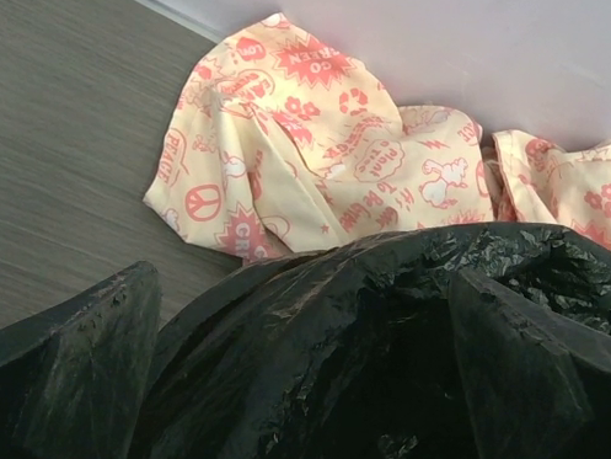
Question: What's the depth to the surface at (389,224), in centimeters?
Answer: 38

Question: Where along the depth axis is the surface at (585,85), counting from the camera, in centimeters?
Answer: 43

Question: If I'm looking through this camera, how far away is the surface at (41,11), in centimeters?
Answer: 40

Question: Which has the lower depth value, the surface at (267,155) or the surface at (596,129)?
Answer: surface at (267,155)

